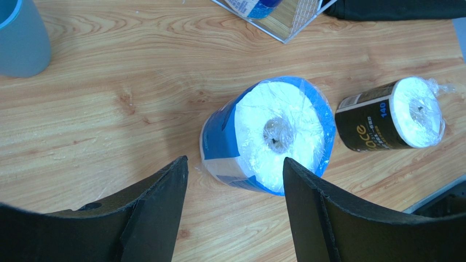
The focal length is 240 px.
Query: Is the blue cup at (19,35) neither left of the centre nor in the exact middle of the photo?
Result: no
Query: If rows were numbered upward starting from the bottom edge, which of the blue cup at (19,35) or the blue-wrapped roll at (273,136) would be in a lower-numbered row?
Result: the blue-wrapped roll
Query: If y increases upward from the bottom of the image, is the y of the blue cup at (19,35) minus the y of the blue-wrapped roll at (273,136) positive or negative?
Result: positive
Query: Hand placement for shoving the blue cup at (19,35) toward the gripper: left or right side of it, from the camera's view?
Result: left
